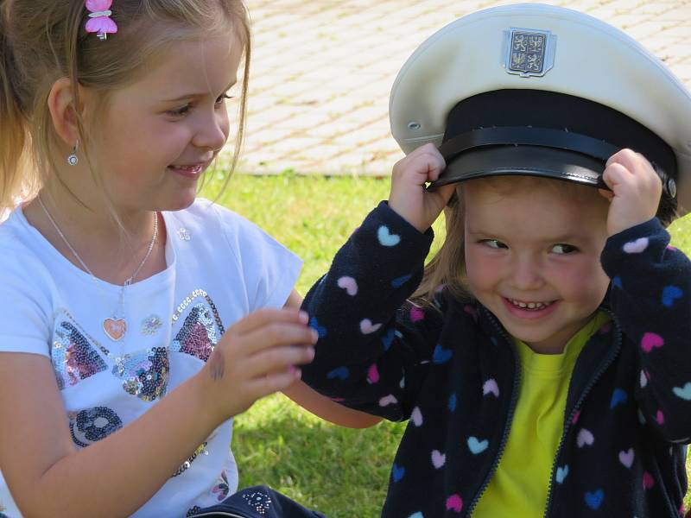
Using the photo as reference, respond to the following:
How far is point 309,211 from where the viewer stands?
512 cm

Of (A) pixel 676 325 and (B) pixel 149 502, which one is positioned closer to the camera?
(A) pixel 676 325

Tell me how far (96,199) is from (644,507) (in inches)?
50.6

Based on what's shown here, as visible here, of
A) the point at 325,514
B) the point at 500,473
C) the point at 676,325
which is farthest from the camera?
the point at 325,514

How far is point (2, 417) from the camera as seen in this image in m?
2.28

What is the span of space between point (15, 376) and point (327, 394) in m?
0.62

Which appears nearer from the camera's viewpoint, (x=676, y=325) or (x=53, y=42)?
(x=676, y=325)

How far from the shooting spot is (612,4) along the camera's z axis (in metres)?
8.38

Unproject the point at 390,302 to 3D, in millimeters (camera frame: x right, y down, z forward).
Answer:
(87, 84, 2221)

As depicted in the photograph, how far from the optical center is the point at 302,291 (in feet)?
14.3

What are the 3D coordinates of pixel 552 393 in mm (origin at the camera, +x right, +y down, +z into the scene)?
(418, 271, 2338)

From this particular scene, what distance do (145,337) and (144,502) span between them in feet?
1.27

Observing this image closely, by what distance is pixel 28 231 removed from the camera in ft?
8.05

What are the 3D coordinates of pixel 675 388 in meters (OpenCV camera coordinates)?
(0.58, 0.23, 2.04)

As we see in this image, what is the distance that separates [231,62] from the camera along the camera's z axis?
2.42 metres

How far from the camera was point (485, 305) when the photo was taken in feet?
7.52

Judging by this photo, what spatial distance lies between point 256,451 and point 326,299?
133 centimetres

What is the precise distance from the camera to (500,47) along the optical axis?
2.13m

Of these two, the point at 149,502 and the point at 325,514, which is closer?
the point at 149,502

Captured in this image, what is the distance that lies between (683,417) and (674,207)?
0.46 metres

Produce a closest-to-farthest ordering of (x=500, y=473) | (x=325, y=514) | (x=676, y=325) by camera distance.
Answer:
(x=676, y=325) < (x=500, y=473) < (x=325, y=514)

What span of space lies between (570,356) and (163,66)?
101 cm

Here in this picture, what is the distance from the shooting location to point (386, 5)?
9.03 metres
